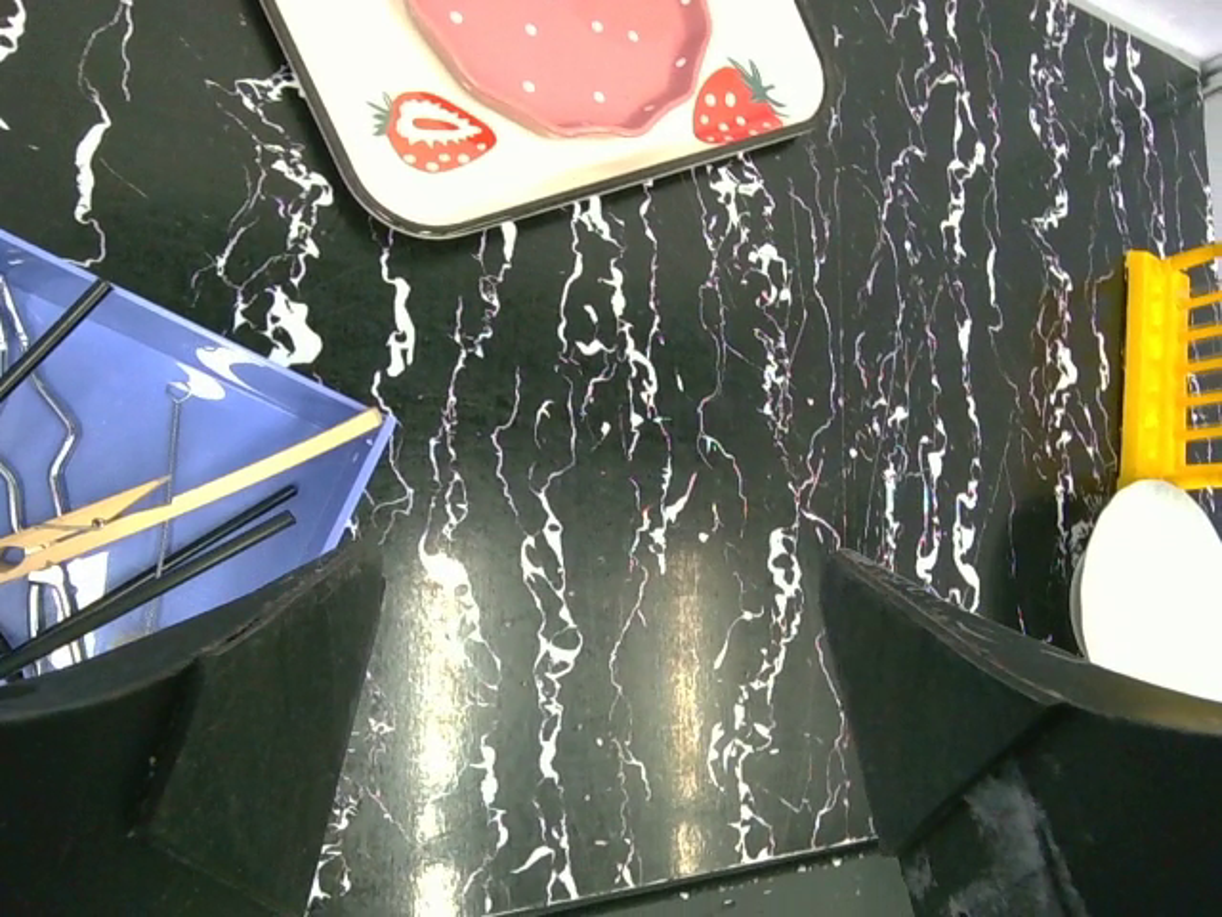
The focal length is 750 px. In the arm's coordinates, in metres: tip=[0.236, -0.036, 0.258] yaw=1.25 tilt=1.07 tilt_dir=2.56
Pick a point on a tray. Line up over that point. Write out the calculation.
Tray: pixel (468, 115)
Going straight down, the gripper lands at: (390, 563)
Gap right in the picture ≈ 0.026 m
Gap up in the picture ≈ 0.247 m
Picture right, in the arm's axes = (cos(yaw), sin(yaw)) = (cos(1.25), sin(1.25)) = (0.315, 0.949)
Picture up, in the arm's axes = (-sin(yaw), cos(yaw)) = (-0.949, 0.315)
Move = gap right × picture right + gap up × picture up = 0.026 × (0.315, 0.949) + 0.247 × (-0.949, 0.315) = (-0.226, 0.102) m
Goal = tip + move = (0.236, -0.036) + (-0.226, 0.102) = (0.010, 0.066) m
Distance to move = √((-0.226)² + 0.102²) = 0.248 m
Lined up before the move (within 0.02 m)? 0.248 ≥ 0.02, so no
